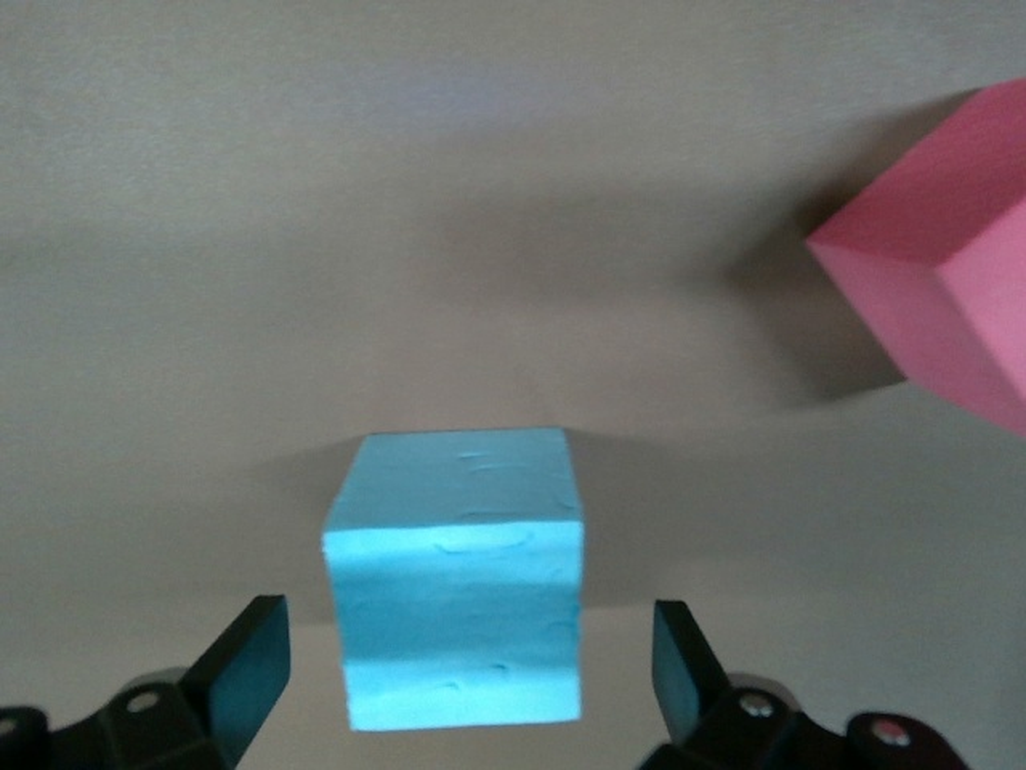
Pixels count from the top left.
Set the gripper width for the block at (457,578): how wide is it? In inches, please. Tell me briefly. Measured across, the block at (457,578) comes to 2.4 in.
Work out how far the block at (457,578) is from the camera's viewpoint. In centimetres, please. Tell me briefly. Along the camera's viewing axis, the block at (457,578) is 14.7 cm out.
